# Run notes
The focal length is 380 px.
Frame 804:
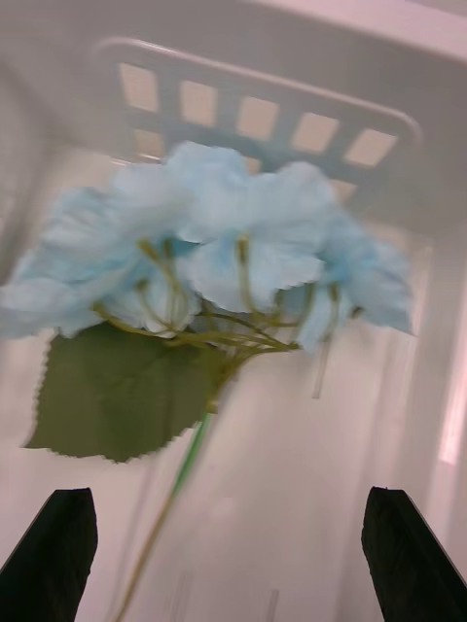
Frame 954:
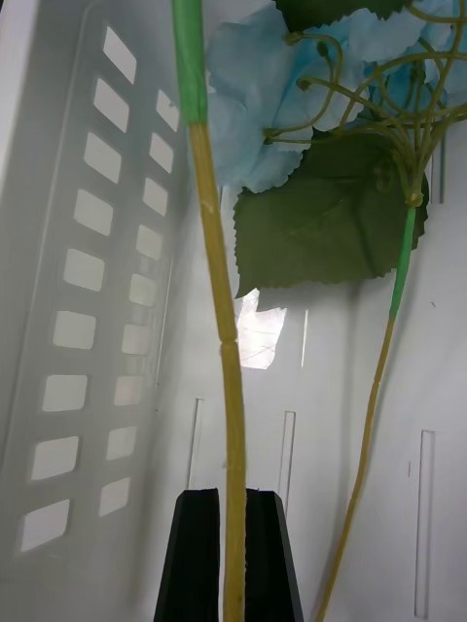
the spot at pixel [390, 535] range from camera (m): 0.16
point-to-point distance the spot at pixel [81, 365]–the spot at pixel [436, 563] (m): 0.17
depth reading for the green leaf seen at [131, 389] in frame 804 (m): 0.20
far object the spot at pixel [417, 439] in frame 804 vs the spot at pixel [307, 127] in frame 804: spot at pixel [417, 439] in frame 804
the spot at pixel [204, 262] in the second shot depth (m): 0.21
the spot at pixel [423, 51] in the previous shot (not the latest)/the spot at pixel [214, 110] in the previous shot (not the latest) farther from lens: spot at pixel [214, 110] in the previous shot (not the latest)
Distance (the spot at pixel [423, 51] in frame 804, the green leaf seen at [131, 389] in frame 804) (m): 0.19
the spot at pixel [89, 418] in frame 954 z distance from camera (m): 0.16
